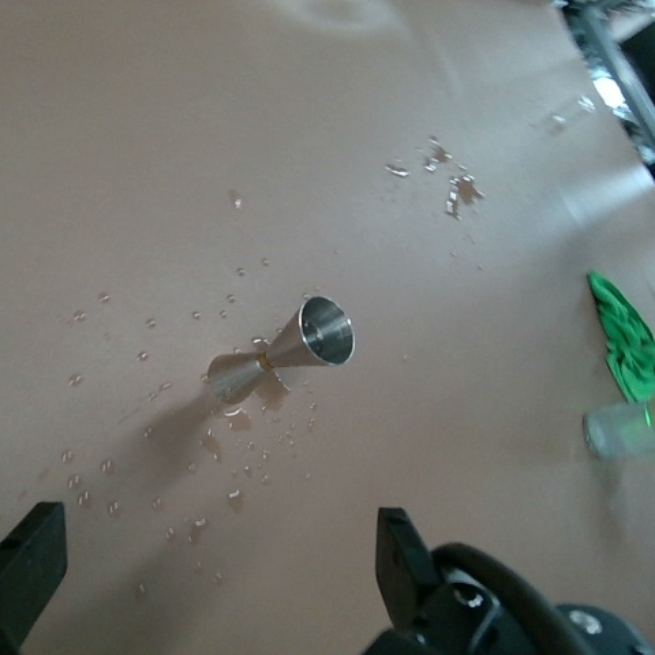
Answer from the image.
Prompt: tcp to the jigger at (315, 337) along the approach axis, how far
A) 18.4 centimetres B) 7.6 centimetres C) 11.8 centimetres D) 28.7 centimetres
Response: A) 18.4 centimetres

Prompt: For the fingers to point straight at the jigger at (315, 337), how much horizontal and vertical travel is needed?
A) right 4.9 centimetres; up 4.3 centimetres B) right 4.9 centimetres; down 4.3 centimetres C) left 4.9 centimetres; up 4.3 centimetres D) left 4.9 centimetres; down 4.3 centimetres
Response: A) right 4.9 centimetres; up 4.3 centimetres

